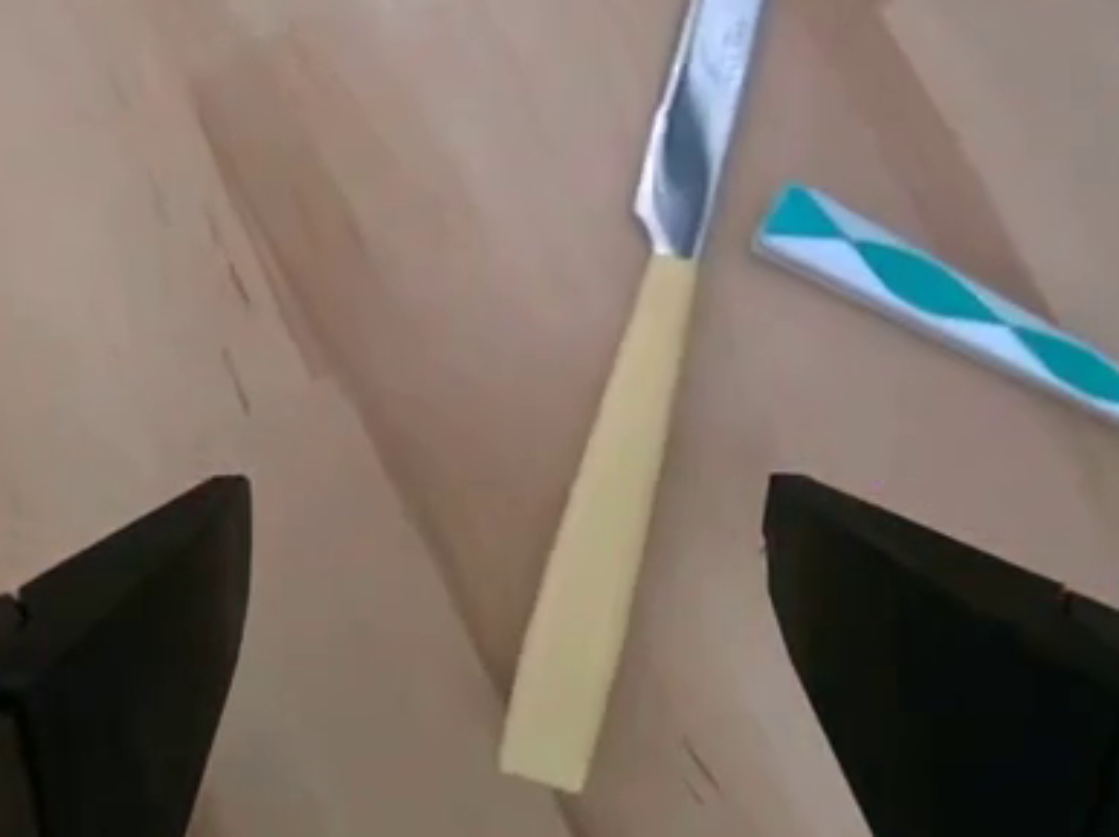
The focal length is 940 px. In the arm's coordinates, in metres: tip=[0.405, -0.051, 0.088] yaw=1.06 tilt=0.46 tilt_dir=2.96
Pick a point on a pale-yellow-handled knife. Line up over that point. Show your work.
Pale-yellow-handled knife: pixel (584, 600)
Where the gripper would land: (546, 488)
Gap right in the picture ~ 0.007 m
Gap up in the picture ~ -0.023 m
Picture right, in the arm's axes = (cos(yaw), sin(yaw)) = (cos(1.06), sin(1.06)) = (0.489, 0.872)
Picture up, in the arm's axes = (-sin(yaw), cos(yaw)) = (-0.872, 0.489)
Move = gap right * picture right + gap up * picture up = 0.007 * (0.489, 0.872) + (-0.023) * (-0.872, 0.489) = (0.023, -0.005) m
New position = tip + move = (0.405, -0.051) + (0.023, -0.005) = (0.428, -0.056) m
Length of the move = sqrt(0.023**2 + (-0.005)**2) = 0.024 m
Lined up before the move (within 0.02 m)? 0.024 >= 0.02, so no
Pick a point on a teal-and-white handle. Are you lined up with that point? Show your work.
Teal-and-white handle: pixel (816, 236)
Where the gripper would land: (546, 488)
Gap right in the picture ~ 0.055 m
Gap up in the picture ~ 0.051 m
Picture right, in the arm's axes = (cos(yaw), sin(yaw)) = (cos(1.06), sin(1.06)) = (0.489, 0.872)
Picture up, in the arm's axes = (-sin(yaw), cos(yaw)) = (-0.872, 0.489)
Move = gap right * picture right + gap up * picture up = 0.055 * (0.489, 0.872) + 0.051 * (-0.872, 0.489) = (-0.018, 0.073) m
New position = tip + move = (0.405, -0.051) + (-0.018, 0.073) = (0.387, 0.022) m
Length of the move = sqrt((-0.018)**2 + 0.073**2) = 0.075 m
Lined up (within 0.02 m)? 0.075 >= 0.02, so no
